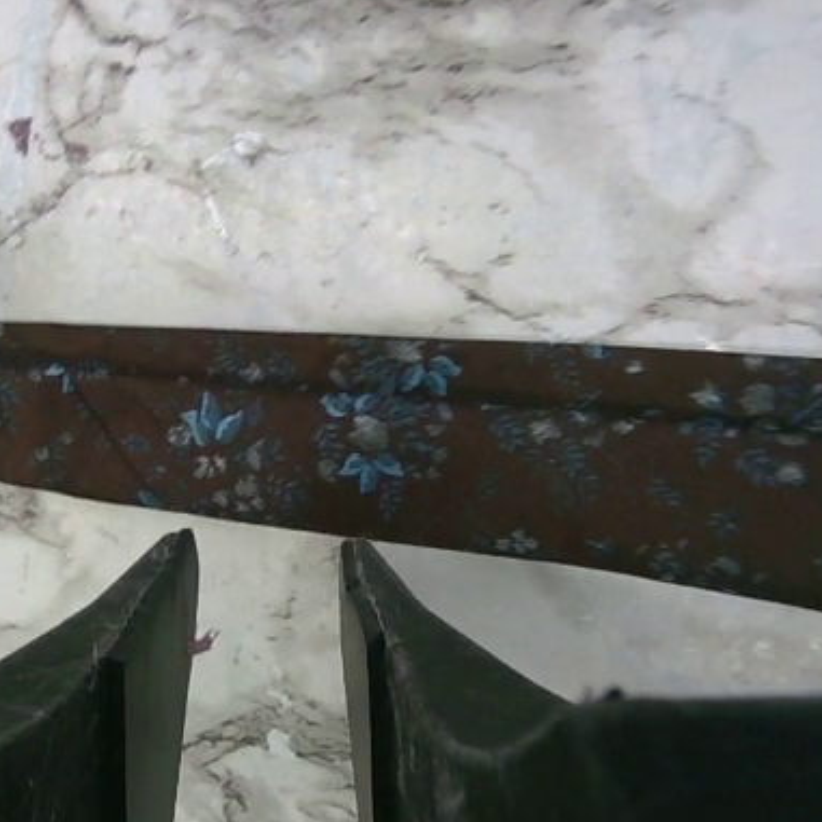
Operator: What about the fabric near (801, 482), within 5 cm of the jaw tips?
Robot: nope
